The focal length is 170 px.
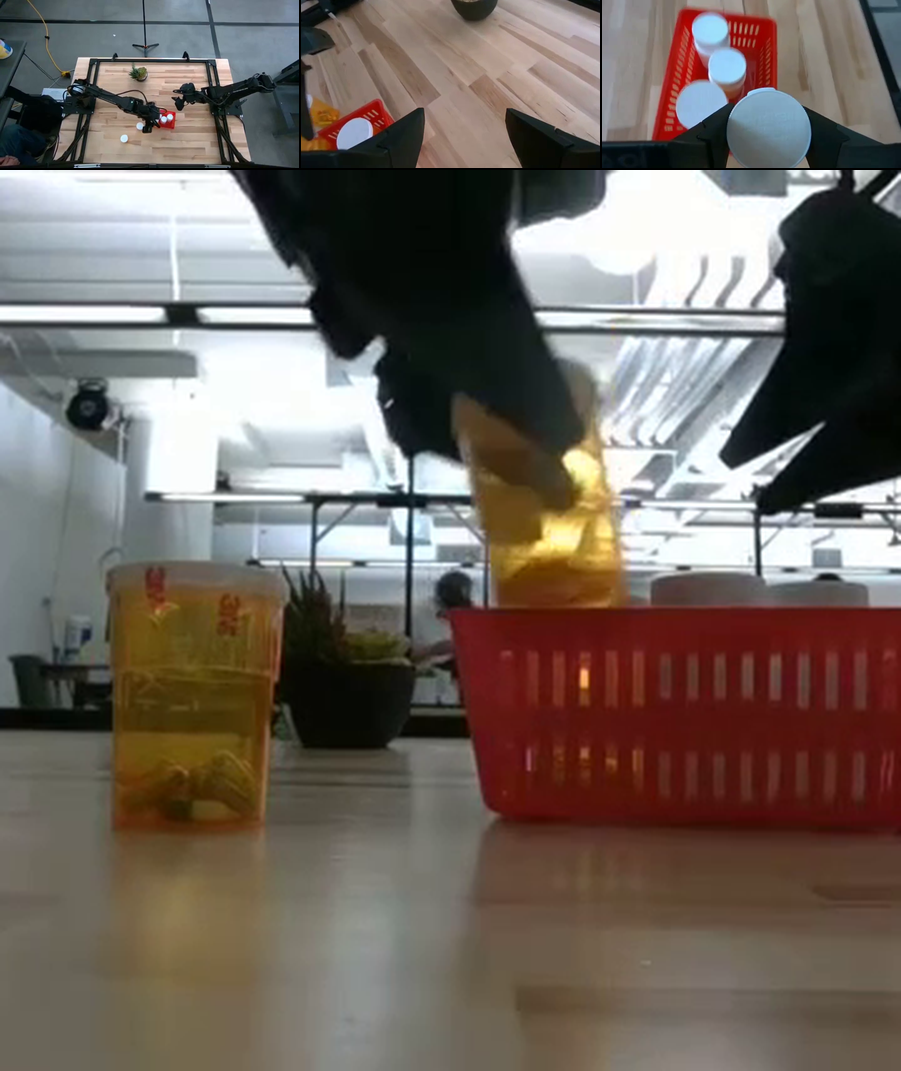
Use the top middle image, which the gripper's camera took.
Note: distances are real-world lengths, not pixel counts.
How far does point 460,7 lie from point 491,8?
0.062 metres

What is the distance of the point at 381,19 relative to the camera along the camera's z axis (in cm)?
43.5

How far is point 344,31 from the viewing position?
44.4cm

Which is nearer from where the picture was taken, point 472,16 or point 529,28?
point 529,28

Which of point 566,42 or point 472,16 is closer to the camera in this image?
point 566,42

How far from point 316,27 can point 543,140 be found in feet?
2.075

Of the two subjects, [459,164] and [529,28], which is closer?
[459,164]

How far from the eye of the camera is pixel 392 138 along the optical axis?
6.6 cm

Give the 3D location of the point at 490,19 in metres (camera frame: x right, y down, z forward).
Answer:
(0.084, -0.137, 0.350)

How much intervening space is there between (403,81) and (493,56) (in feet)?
0.574

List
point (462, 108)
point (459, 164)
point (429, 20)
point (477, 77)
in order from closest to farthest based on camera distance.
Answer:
1. point (459, 164)
2. point (462, 108)
3. point (477, 77)
4. point (429, 20)

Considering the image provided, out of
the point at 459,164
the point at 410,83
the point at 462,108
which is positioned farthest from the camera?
the point at 410,83

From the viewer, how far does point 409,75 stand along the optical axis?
0.321 m

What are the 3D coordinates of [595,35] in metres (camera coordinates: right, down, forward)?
(0.247, -0.082, 0.277)

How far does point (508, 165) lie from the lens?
8.27 inches

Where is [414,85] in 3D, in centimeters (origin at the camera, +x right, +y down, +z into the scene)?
(-6.7, 0.3, 30.6)

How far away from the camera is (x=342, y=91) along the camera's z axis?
0.336 meters

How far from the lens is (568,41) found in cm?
28.3

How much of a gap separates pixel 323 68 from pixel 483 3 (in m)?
0.383

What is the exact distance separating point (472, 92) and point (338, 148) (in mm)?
198

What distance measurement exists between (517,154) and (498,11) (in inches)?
13.31

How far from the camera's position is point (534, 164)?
0.075 m

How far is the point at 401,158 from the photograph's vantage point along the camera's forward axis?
2.72 inches
